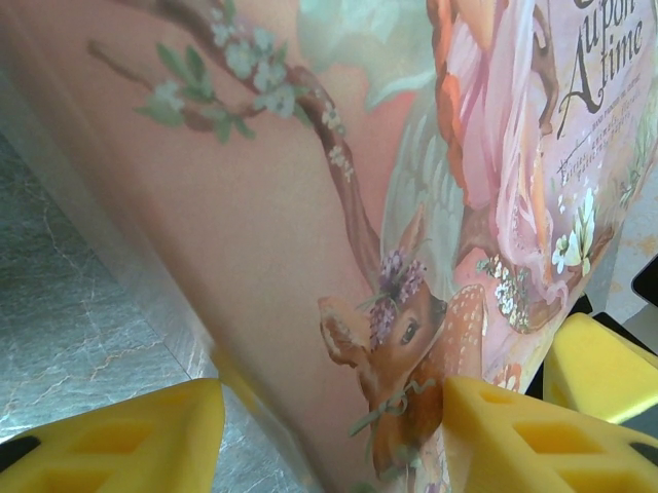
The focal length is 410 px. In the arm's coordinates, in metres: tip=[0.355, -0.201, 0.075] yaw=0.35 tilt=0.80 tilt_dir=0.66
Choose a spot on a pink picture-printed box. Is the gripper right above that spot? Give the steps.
Pink picture-printed box: pixel (382, 190)
Spot straight below the gripper: (329, 396)
Offset right in the picture ≈ 0.005 m
Offset up in the picture ≈ 0.047 m
Picture right, in the arm's axes = (cos(yaw), sin(yaw)) = (cos(0.35), sin(0.35)) = (0.939, 0.343)
Picture up, in the arm's axes = (-sin(yaw), cos(yaw)) = (-0.343, 0.939)
Move = offset right × picture right + offset up × picture up = 0.005 × (0.939, 0.343) + 0.047 × (-0.343, 0.939) = (-0.011, 0.046) m
Target = tip + move = (0.355, -0.201) + (-0.011, 0.046) = (0.344, -0.155) m
Length of the move = √((-0.011)² + 0.046²) = 0.047 m
Lined up (within 0.02 m)? 0.047 ≥ 0.02, so no
